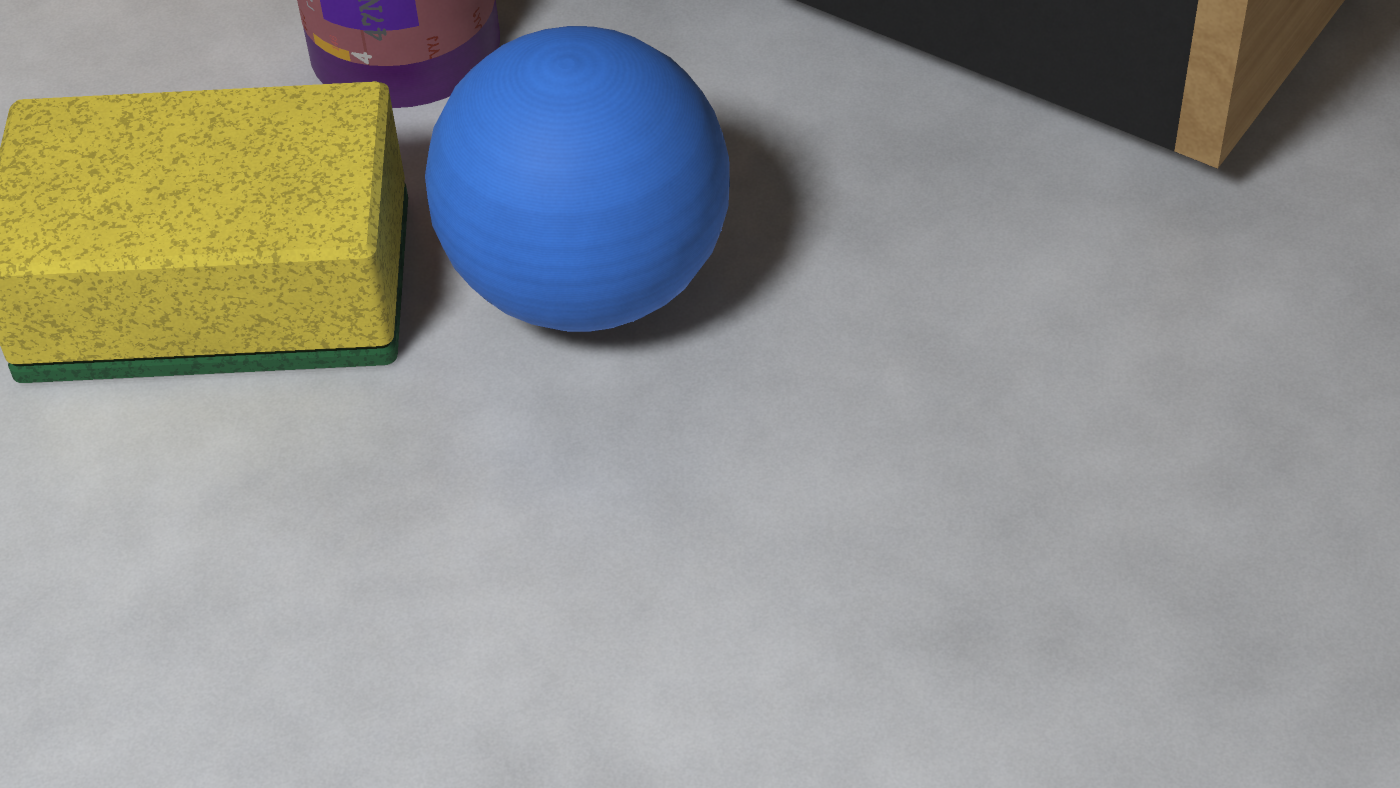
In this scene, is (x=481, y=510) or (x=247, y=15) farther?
(x=247, y=15)

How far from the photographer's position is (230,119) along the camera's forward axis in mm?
574

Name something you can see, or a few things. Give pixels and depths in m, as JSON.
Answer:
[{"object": "ball", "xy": [577, 178], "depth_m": 0.525}]

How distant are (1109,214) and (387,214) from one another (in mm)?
183

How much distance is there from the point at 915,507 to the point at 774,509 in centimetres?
3.2

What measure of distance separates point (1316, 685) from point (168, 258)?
0.902 ft

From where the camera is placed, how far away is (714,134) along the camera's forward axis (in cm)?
54.8

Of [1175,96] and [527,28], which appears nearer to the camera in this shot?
[1175,96]

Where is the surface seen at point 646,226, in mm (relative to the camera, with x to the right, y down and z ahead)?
(-12, -38, 532)

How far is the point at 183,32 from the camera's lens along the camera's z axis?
2.161ft

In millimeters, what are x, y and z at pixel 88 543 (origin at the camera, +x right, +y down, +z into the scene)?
(-141, 34, 540)

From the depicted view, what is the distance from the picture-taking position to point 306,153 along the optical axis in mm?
565

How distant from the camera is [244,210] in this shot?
0.553 meters

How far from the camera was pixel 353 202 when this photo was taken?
0.553 metres

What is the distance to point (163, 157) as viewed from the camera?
566 millimetres

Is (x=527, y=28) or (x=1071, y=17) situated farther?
(x=527, y=28)

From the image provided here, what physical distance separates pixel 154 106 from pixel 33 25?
0.106 metres

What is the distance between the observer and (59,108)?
0.579m
